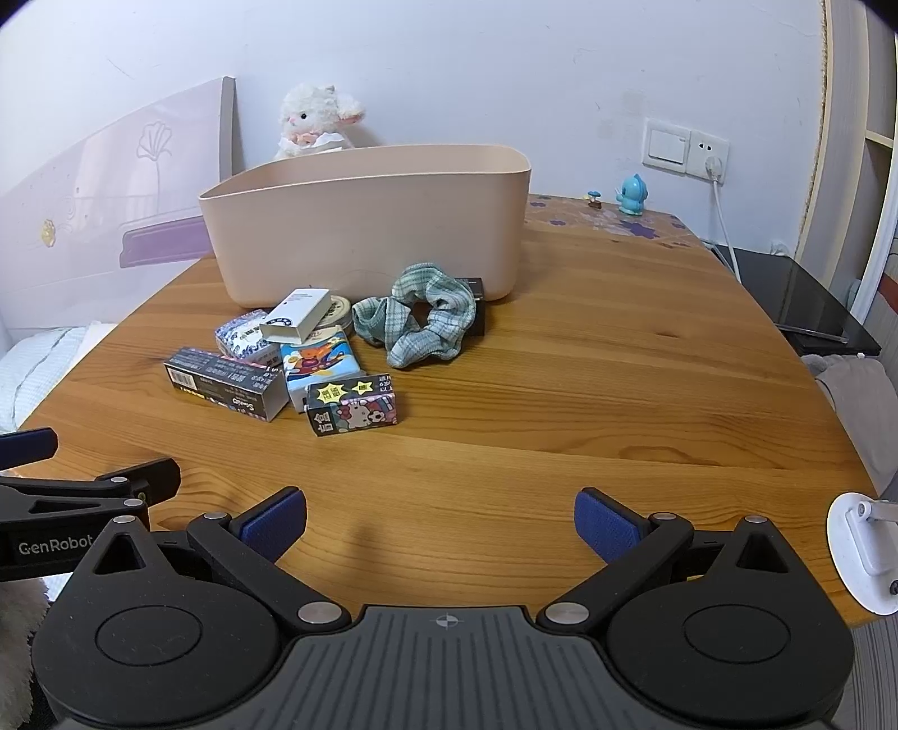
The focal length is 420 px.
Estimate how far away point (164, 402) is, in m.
0.267
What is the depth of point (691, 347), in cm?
31.2
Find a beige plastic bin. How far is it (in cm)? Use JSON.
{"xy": [341, 221], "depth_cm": 29.2}
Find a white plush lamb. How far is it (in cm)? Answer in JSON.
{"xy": [313, 112], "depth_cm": 55.0}
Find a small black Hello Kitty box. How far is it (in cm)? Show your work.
Position in the image: (353, 404)
Edge pixels: (306, 411), (394, 398)
Apparent size = sqrt((394 - 306)**2 + (411 - 398)**2) = 89 px
True size ~ 5.1 cm
Depth = focal length * true size / apparent size = 420 * 5.1 / 89 = 24.1 cm
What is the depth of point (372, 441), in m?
0.238
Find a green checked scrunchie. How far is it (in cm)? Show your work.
Position in the image: (381, 320)
Edge pixels: (384, 345), (466, 287)
Apparent size = sqrt((466 - 384)**2 + (345 - 287)**2) = 100 px
True size ~ 7.1 cm
Depth = focal length * true size / apparent size = 420 * 7.1 / 100 = 29.8 cm
